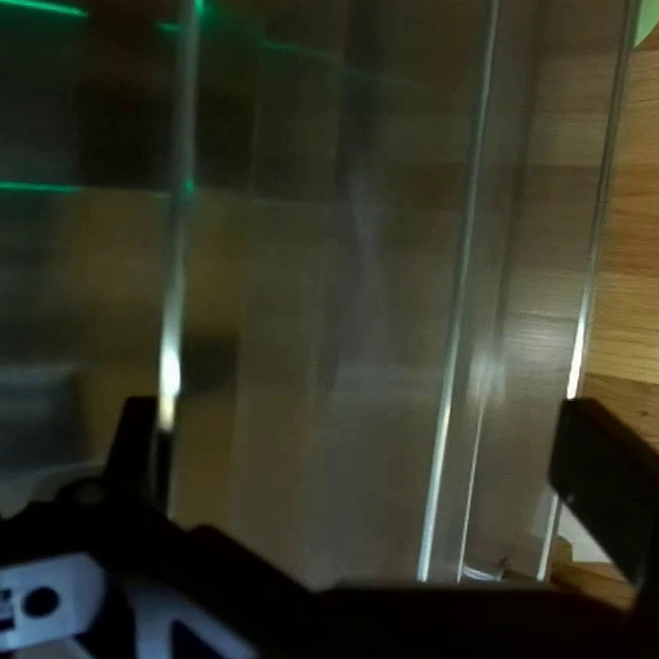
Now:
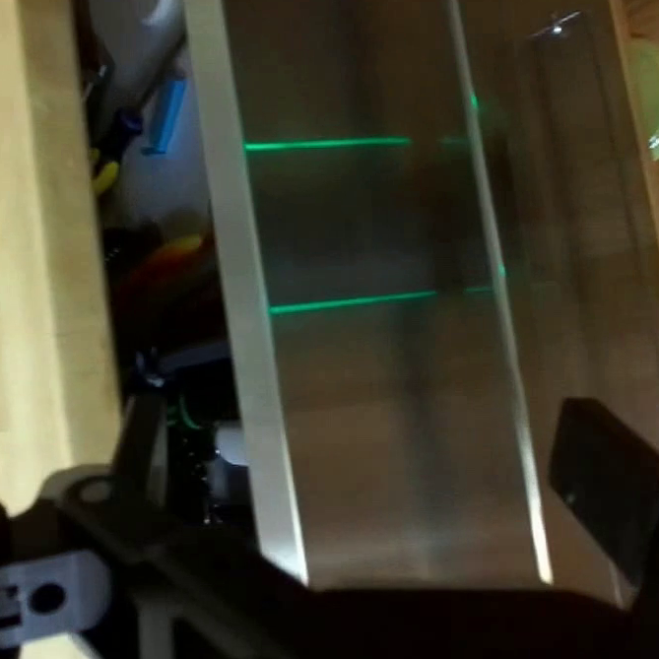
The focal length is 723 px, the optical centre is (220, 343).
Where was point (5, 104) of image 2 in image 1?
out of view
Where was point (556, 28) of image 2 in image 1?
out of view
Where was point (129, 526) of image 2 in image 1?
on the gripper
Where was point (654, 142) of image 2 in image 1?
hidden
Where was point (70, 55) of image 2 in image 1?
out of view
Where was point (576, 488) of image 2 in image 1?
on the gripper
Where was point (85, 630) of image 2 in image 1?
on the gripper
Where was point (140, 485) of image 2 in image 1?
on the gripper
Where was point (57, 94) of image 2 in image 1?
out of view
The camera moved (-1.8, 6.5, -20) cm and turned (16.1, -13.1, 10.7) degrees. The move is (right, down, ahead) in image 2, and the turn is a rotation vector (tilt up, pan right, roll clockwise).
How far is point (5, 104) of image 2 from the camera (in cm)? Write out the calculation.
In image 1: out of view, so can't triangulate
Depth ≈ 28.1 cm
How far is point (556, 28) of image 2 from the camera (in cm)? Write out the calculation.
In image 1: out of view, so can't triangulate
Depth ≈ 65.6 cm
